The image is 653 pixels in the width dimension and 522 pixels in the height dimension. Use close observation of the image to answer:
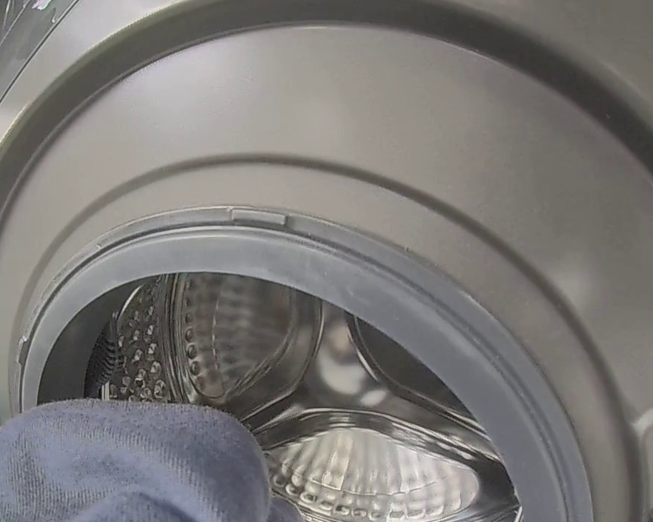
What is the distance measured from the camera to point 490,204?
11.2 cm

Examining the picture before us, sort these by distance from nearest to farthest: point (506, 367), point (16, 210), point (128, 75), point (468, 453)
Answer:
point (506, 367) → point (128, 75) → point (16, 210) → point (468, 453)

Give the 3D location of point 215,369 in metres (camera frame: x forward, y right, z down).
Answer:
(0.479, -0.142, 0.141)

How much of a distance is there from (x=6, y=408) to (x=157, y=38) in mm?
258

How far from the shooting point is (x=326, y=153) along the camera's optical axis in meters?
0.12

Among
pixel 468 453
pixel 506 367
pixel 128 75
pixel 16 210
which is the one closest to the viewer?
pixel 506 367

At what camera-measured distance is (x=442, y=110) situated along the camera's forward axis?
11.1 centimetres

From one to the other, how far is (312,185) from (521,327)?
0.07m

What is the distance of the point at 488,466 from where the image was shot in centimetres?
40.4

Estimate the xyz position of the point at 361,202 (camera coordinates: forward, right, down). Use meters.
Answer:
(0.122, 0.011, -0.017)

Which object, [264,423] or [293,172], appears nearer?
[293,172]

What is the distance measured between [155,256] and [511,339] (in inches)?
4.80

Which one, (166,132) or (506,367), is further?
(166,132)

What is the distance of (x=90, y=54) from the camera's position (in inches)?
5.10

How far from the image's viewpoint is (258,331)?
1.491 ft

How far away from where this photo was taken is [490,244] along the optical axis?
0.11m

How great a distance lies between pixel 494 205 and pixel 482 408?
5.7cm

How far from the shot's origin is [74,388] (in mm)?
209

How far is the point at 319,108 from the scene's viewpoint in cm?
12.1

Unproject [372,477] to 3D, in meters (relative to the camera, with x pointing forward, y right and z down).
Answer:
(0.428, 0.069, 0.251)

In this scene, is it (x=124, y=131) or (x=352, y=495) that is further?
(x=352, y=495)

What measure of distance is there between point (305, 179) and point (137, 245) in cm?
6.8
